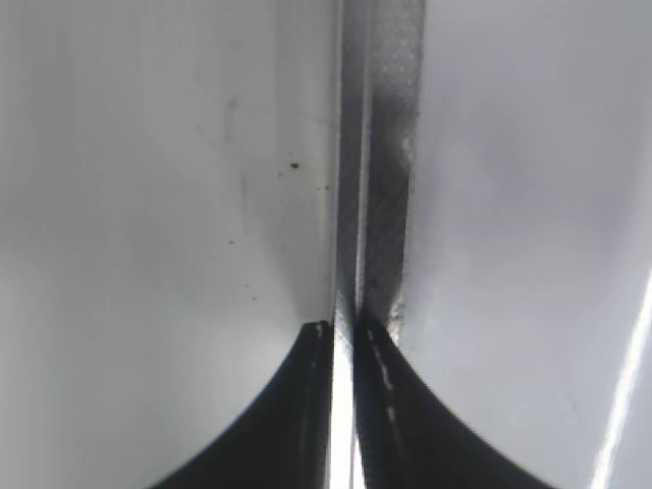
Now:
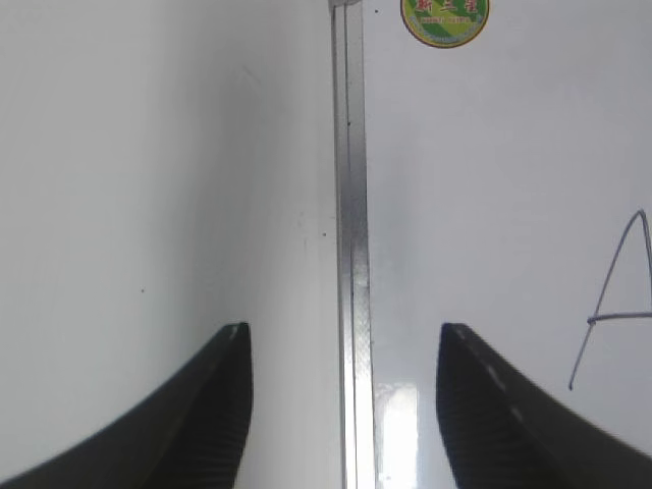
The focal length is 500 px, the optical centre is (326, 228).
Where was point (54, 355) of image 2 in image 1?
out of view
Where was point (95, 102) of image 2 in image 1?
out of view
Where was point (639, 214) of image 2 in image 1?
out of view
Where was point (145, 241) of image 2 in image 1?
out of view
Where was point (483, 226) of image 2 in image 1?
out of view
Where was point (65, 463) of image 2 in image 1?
on the gripper
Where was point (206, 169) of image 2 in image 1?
out of view
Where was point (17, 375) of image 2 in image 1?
out of view
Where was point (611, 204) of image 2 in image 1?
out of view
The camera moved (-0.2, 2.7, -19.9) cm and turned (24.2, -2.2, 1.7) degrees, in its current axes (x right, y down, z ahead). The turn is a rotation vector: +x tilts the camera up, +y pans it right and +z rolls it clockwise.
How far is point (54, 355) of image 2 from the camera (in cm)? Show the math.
Same point in image 1: out of view, so can't triangulate
Estimated depth ≈ 30.1 cm
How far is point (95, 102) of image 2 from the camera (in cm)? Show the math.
Same point in image 1: out of view, so can't triangulate
Estimated depth ≈ 31.2 cm
